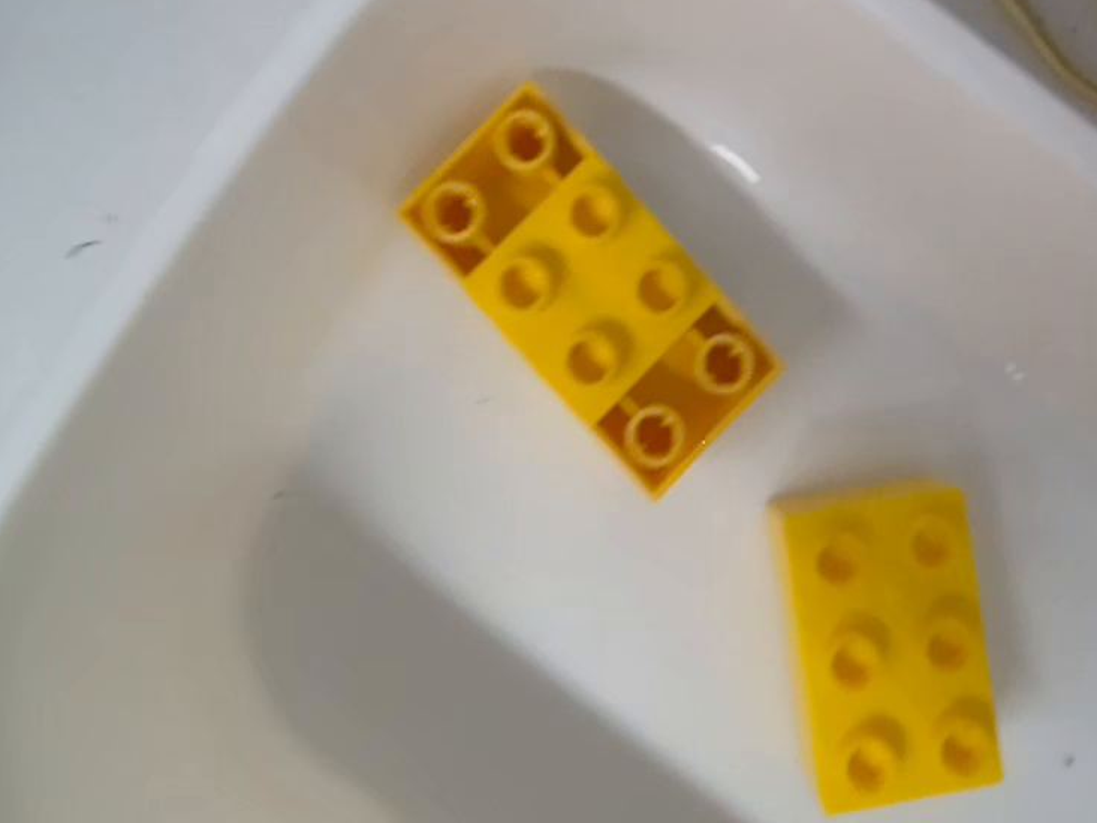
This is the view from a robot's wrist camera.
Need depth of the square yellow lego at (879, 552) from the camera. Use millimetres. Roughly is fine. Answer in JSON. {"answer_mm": 170}
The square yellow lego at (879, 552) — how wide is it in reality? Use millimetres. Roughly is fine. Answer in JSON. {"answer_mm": 31}
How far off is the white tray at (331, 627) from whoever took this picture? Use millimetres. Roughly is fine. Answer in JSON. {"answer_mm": 185}
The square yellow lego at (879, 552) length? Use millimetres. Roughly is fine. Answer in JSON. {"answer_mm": 49}
